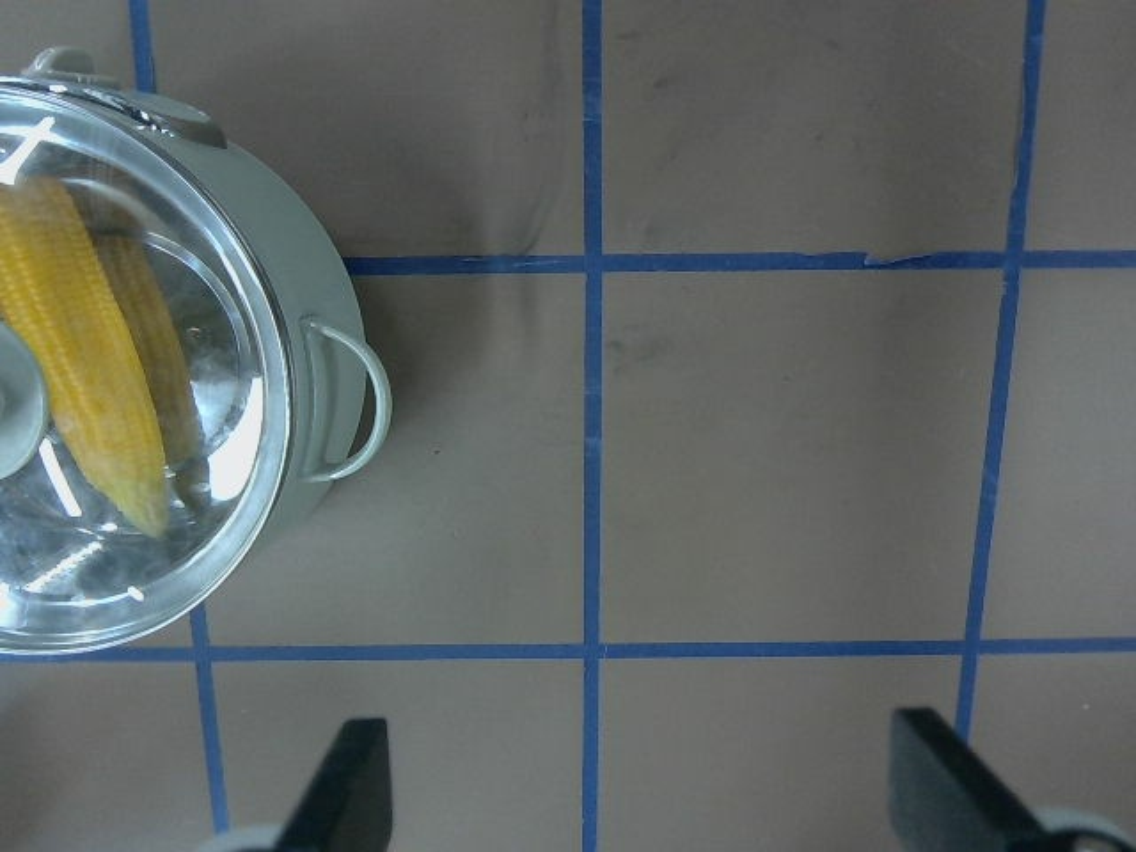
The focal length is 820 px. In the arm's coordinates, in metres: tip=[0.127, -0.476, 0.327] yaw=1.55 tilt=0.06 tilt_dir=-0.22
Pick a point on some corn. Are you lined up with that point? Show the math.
Corn: pixel (57, 300)
Spot straight below the gripper: (601, 438)
Offset right in the picture ≈ -0.250 m
Offset up in the picture ≈ 0.085 m
Picture right, in the arm's axes = (cos(yaw), sin(yaw)) = (cos(1.55), sin(1.55)) = (0.021, 1.000)
Picture up, in the arm's axes = (-sin(yaw), cos(yaw)) = (-1.000, 0.021)
Move = offset right * picture right + offset up * picture up = -0.250 * (0.021, 1.000) + 0.085 * (-1.000, 0.021) = (-0.090, -0.248) m
New position = tip + move = (0.127, -0.476) + (-0.090, -0.248) = (0.037, -0.724) m
Length of the move = sqrt((-0.090)^2 + (-0.248)^2) = 0.264 m
Lined up (within 0.02 m)? 0.264 >= 0.02, so no
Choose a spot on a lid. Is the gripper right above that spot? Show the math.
Lid: pixel (139, 329)
Spot straight below the gripper: (601, 438)
Offset right in the picture ≈ -0.229 m
Offset up in the picture ≈ 0.070 m
Picture right, in the arm's axes = (cos(yaw), sin(yaw)) = (cos(1.55), sin(1.55)) = (0.021, 1.000)
Picture up, in the arm's axes = (-sin(yaw), cos(yaw)) = (-1.000, 0.021)
Move = offset right * picture right + offset up * picture up = -0.229 * (0.021, 1.000) + 0.070 * (-1.000, 0.021) = (-0.075, -0.228) m
New position = tip + move = (0.127, -0.476) + (-0.075, -0.228) = (0.052, -0.704) m
Length of the move = sqrt((-0.075)^2 + (-0.228)^2) = 0.240 m
Lined up (within 0.02 m)? 0.240 >= 0.02, so no
